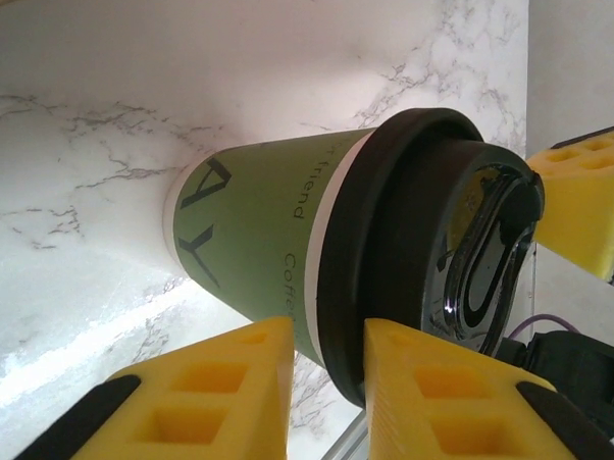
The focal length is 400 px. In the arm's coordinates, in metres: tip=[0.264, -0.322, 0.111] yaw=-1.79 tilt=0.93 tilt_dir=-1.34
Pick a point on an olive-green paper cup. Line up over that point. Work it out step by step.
Olive-green paper cup: at (260, 231)
Spot straight below the gripper: (329, 337)
Offset right in the picture ≈ 0.002 m
Offset up in the picture ≈ 0.022 m
Picture right, in the arm's axes = (cos(yaw), sin(yaw)) = (cos(-1.79), sin(-1.79)) = (-0.217, -0.976)
Picture up, in the arm's axes = (-sin(yaw), cos(yaw)) = (0.976, -0.217)
Move = offset right × picture right + offset up × picture up = 0.002 × (-0.217, -0.976) + 0.022 × (0.976, -0.217) = (0.021, -0.007) m
Target = tip + move = (0.264, -0.322) + (0.021, -0.007) = (0.285, -0.329) m
Distance to move = √(0.021² + (-0.007)²) = 0.022 m
Lined up to begin with (within 0.02 m)? 0.022 ≥ 0.02, so no
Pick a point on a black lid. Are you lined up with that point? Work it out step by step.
Black lid: at (408, 246)
Spot straight below the gripper: (329, 337)
Offset right in the picture ≈ 0.008 m
Offset up in the picture ≈ 0.024 m
Picture right, in the arm's axes = (cos(yaw), sin(yaw)) = (cos(-1.79), sin(-1.79)) = (-0.217, -0.976)
Picture up, in the arm's axes = (-sin(yaw), cos(yaw)) = (0.976, -0.217)
Move = offset right × picture right + offset up × picture up = 0.008 × (-0.217, -0.976) + 0.024 × (0.976, -0.217) = (0.022, -0.013) m
Target = tip + move = (0.264, -0.322) + (0.022, -0.013) = (0.286, -0.335) m
Distance to move = √(0.022² + (-0.013)²) = 0.026 m
Lined up (within 0.02 m)? 0.026 ≥ 0.02, so no
